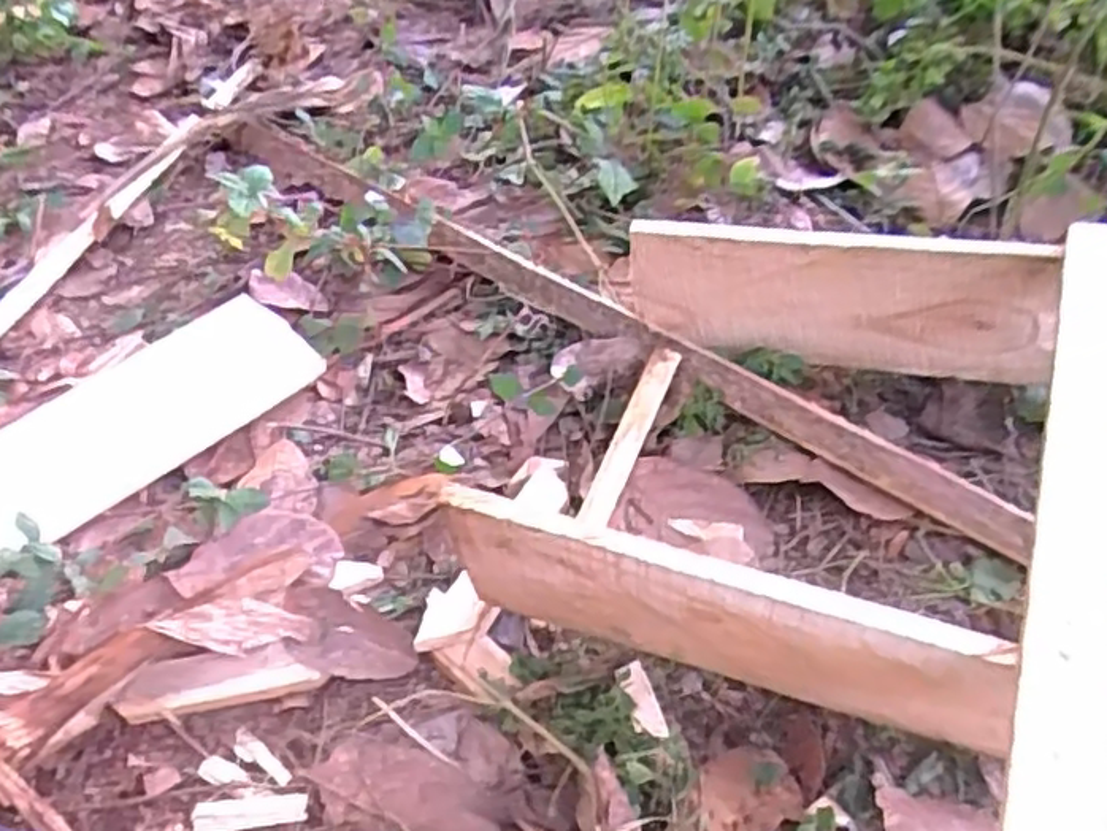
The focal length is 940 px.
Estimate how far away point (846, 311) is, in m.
0.666
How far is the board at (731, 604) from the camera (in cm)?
48.6
